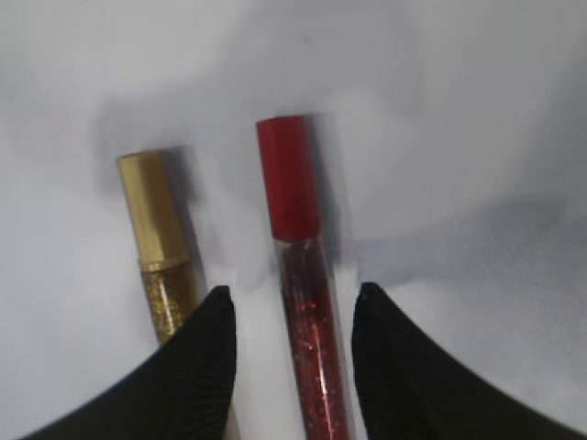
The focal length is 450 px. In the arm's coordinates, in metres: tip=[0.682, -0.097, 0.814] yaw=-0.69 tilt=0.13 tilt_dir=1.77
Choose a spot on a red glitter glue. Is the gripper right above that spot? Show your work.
Red glitter glue: pixel (311, 321)
Going straight down, the gripper lands at: (292, 291)
Error right in the image ≈ 0.006 m
Error up in the image ≈ -0.008 m
Image right, in the arm's axes = (cos(yaw), sin(yaw)) = (cos(-0.69), sin(-0.69)) = (0.771, -0.637)
Image up, in the arm's axes = (-sin(yaw), cos(yaw)) = (0.637, 0.771)
Move = error right * image right + error up * image up = 0.006 * (0.771, -0.637) + (-0.008) * (0.637, 0.771) = (0.000, -0.010) m
Goal = tip + move = (0.682, -0.097) + (0.000, -0.010) = (0.682, -0.107) m
Distance to move = sqrt(0.000^2 + (-0.010)^2) = 0.010 m
Lined up (within 0.02 m)? 0.010 < 0.02, so yes
